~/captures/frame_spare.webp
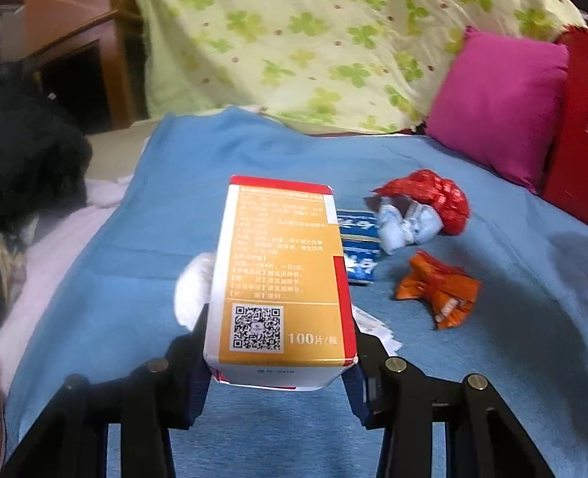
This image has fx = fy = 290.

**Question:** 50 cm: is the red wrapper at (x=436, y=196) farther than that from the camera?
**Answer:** nope

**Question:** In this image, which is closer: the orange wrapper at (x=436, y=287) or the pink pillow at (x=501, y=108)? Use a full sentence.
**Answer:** Between the orange wrapper at (x=436, y=287) and the pink pillow at (x=501, y=108), the one that comes first in depth is the orange wrapper.

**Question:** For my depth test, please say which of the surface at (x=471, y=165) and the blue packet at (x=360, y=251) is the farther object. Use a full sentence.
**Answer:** Of the surface at (x=471, y=165) and the blue packet at (x=360, y=251), the one farther from the camera is the surface at (x=471, y=165).

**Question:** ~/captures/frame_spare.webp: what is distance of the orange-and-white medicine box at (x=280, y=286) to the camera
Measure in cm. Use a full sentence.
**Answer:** Looking through the camera, the orange-and-white medicine box at (x=280, y=286) is about 9.5 cm away.

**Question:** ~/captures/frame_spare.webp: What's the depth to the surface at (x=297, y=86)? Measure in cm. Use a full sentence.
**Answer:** The surface at (x=297, y=86) has a depth from the camera of 75.9 cm.

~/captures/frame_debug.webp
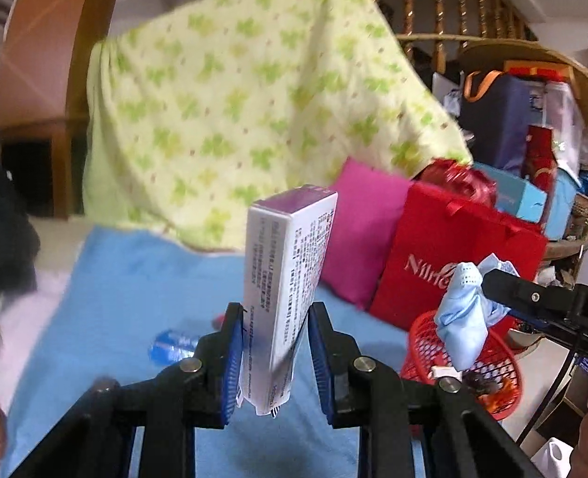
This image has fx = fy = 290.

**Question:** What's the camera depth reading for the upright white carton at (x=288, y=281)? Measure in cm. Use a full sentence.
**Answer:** The upright white carton at (x=288, y=281) is at a depth of 10.1 cm.

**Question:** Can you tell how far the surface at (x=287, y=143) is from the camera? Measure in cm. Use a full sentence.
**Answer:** From the viewpoint of this photo, the surface at (x=287, y=143) is 116.5 cm away.

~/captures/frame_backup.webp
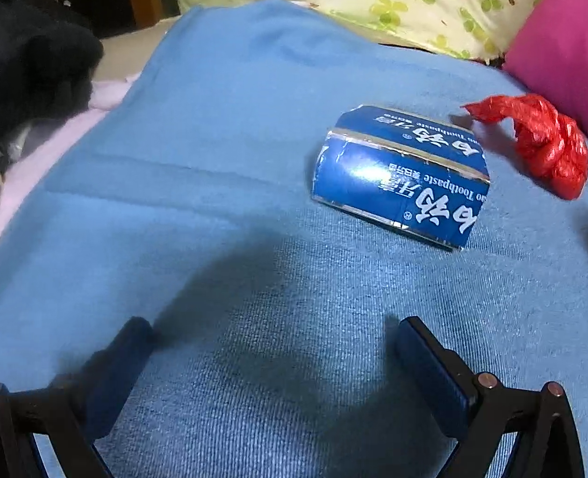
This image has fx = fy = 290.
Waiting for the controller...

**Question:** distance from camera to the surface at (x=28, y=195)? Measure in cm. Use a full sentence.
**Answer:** The depth of the surface at (x=28, y=195) is 18.0 cm.

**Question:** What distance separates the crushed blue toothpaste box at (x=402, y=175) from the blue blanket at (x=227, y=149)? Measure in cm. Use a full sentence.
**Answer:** The crushed blue toothpaste box at (x=402, y=175) and the blue blanket at (x=227, y=149) sit about 12.4 cm from each other.

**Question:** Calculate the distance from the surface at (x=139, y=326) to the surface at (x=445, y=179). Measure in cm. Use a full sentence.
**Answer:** Between the surface at (x=139, y=326) and the surface at (x=445, y=179), the distance is 15.2 cm.

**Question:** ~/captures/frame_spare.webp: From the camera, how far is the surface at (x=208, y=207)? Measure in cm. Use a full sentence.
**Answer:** The surface at (x=208, y=207) has a depth from the camera of 38.9 cm.

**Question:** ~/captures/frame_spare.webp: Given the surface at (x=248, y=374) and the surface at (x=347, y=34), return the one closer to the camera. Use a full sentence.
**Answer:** Of the surface at (x=347, y=34) and the surface at (x=248, y=374), the one nearer the lens is the surface at (x=248, y=374).

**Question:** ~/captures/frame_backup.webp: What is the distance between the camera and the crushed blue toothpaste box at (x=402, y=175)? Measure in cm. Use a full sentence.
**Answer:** In camera coordinates, the crushed blue toothpaste box at (x=402, y=175) has a depth of 13.6 cm.

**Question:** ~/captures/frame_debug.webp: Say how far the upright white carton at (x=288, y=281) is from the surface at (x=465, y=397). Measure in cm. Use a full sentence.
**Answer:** In the real scene, the upright white carton at (x=288, y=281) and the surface at (x=465, y=397) are separated by 7.2 cm, point to point.

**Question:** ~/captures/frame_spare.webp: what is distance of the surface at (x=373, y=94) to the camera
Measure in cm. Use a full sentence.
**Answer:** In camera coordinates, the surface at (x=373, y=94) has a depth of 79.9 cm.

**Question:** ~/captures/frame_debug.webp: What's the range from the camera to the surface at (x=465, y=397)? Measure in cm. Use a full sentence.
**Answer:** The surface at (x=465, y=397) has a depth from the camera of 6.5 cm.

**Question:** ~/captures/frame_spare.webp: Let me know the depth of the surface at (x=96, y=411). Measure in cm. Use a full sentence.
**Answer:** The surface at (x=96, y=411) sits 5.5 cm from the camera.

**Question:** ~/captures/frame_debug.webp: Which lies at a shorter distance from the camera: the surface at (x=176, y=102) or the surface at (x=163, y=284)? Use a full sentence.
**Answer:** Between the surface at (x=176, y=102) and the surface at (x=163, y=284), the lens is nearest to the surface at (x=163, y=284).

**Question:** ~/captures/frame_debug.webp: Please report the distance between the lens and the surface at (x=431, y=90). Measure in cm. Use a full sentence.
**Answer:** In camera coordinates, the surface at (x=431, y=90) has a depth of 137.6 cm.

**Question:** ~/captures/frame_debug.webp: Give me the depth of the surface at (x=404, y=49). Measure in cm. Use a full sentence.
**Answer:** The camera sees the surface at (x=404, y=49) at a depth of 130.2 cm.

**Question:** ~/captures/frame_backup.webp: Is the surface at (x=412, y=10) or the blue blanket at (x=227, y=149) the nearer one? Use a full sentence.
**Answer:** Between the surface at (x=412, y=10) and the blue blanket at (x=227, y=149), the lens is nearest to the blue blanket at (x=227, y=149).

